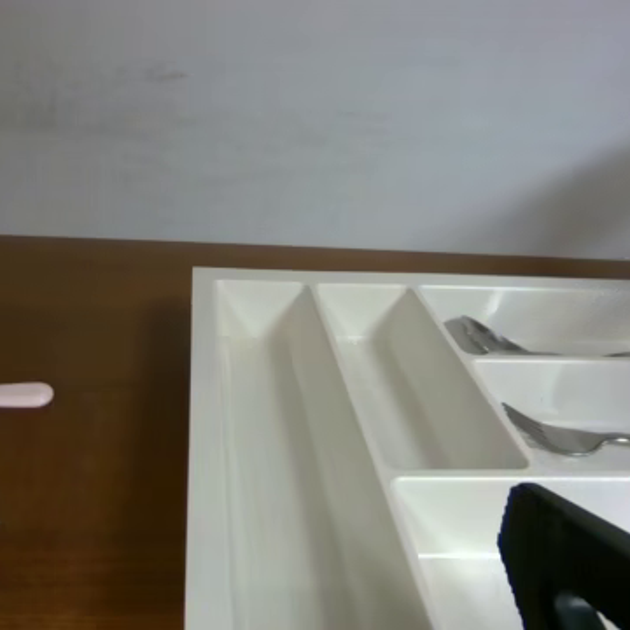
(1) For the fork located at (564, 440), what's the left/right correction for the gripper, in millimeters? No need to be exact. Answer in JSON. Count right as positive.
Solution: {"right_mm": 218}
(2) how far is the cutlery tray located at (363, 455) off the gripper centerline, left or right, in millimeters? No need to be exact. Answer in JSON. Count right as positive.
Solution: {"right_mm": 66}
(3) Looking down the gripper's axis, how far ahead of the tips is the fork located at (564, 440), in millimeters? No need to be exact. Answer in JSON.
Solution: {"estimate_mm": 232}
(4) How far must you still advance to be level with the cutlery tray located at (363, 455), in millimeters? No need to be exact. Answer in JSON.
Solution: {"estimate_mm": 165}
